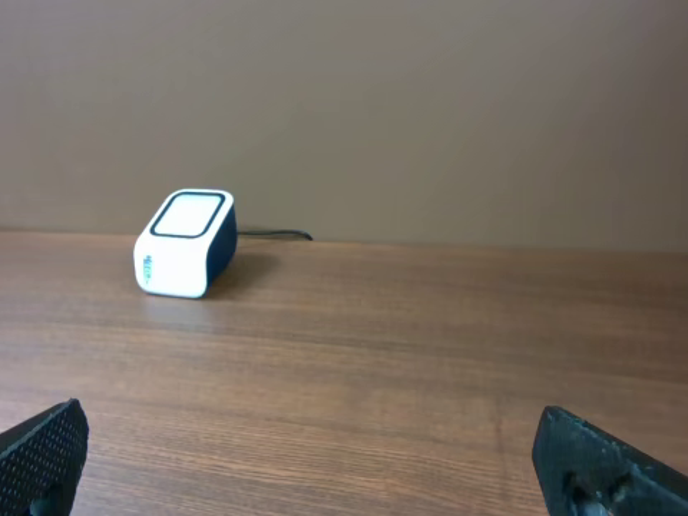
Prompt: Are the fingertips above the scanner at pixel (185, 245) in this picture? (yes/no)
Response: No.

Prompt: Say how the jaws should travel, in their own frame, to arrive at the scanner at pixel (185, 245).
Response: 5.4 inches left, 4.9 inches down, 15.2 inches forward.

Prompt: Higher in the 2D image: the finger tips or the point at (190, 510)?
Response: The finger tips.

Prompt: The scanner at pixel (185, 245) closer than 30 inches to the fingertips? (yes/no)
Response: Yes.

